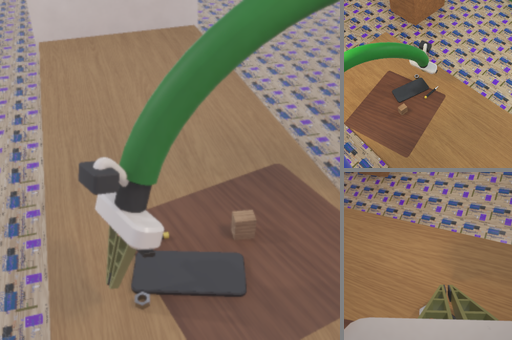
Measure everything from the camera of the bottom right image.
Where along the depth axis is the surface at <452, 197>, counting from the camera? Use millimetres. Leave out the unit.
1109

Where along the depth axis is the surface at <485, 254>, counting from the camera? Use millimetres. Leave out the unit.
181

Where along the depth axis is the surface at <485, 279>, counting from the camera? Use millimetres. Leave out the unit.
173

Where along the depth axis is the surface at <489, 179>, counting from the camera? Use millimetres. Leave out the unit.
1088

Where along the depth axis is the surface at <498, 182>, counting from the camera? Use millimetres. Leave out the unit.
1063

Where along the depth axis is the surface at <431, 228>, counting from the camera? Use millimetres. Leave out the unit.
208

